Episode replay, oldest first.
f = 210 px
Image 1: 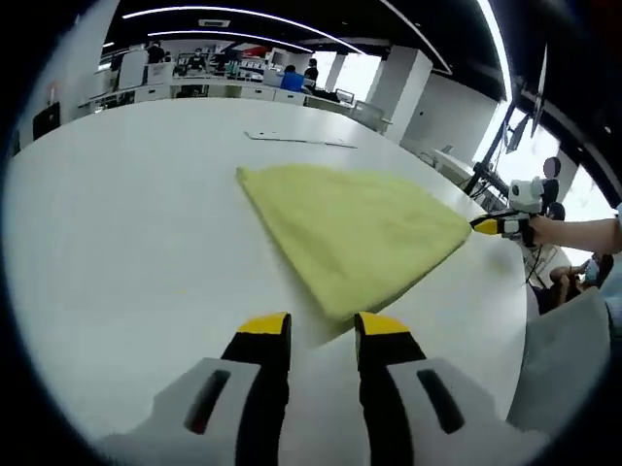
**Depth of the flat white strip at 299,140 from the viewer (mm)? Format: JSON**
{"result_mm": 410}

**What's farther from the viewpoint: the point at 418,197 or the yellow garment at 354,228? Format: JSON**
{"result": "point at 418,197"}

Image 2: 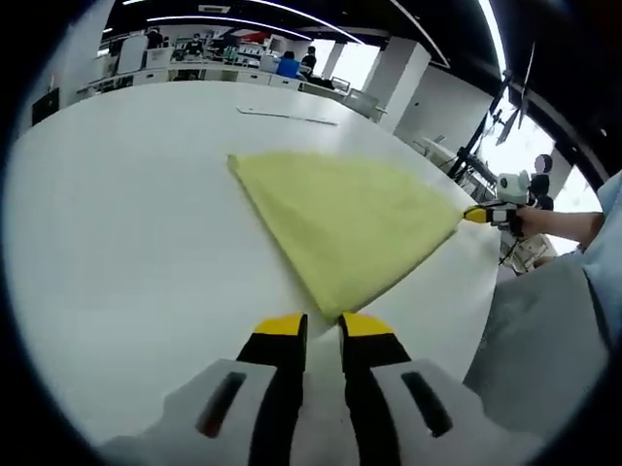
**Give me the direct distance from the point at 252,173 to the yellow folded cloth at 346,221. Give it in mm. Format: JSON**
{"result_mm": 119}

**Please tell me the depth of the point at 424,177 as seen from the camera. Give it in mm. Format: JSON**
{"result_mm": 501}

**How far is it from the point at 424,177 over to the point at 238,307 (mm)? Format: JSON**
{"result_mm": 547}

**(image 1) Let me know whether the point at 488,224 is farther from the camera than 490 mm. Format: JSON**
{"result": false}

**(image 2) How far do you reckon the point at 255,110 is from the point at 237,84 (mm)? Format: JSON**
{"result_mm": 484}

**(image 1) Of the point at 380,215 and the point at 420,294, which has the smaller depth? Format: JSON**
{"result": "point at 420,294"}

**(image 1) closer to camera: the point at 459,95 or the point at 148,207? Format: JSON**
{"result": "point at 148,207"}

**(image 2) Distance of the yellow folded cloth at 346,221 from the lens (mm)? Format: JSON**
{"result_mm": 216}

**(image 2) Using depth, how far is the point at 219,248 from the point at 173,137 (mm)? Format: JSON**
{"result_mm": 228}

